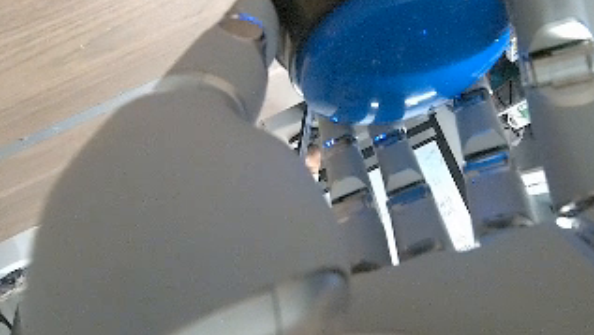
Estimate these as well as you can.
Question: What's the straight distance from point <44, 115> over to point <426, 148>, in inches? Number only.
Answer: 79

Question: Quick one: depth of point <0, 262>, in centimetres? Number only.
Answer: 78

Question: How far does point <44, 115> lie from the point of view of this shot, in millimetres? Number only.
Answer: 344

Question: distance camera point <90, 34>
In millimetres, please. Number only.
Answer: 274

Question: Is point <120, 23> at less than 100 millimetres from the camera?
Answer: No

